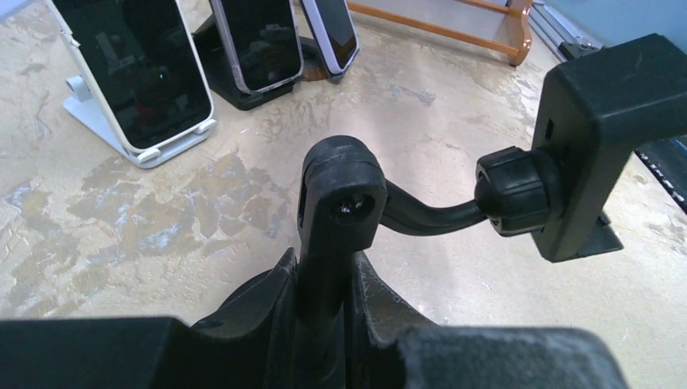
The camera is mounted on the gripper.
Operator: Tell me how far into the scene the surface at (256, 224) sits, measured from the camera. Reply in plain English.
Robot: The z-distance from the camera to the surface at (256, 224) is 24.7 cm.
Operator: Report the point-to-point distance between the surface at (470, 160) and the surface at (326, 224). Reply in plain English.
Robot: The segment joining the surface at (470, 160) and the surface at (326, 224) has a length of 28.7 cm.
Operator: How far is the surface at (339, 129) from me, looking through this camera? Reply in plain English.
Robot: The z-distance from the camera to the surface at (339, 129) is 33.5 cm.
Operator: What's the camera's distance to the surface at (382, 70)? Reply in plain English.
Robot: The depth of the surface at (382, 70) is 42.5 cm.
